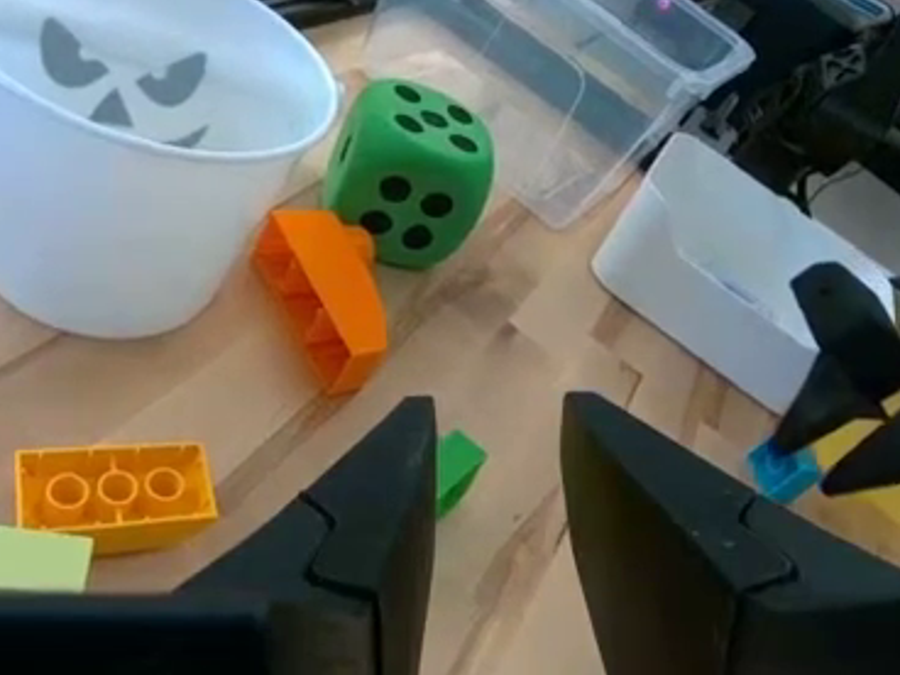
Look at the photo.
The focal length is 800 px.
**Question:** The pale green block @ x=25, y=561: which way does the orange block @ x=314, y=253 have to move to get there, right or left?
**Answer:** Left.

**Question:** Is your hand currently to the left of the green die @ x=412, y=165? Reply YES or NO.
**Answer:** NO.

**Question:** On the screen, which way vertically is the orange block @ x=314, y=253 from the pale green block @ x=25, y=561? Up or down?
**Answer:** Up.

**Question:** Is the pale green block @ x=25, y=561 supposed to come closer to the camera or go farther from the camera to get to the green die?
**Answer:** Farther.

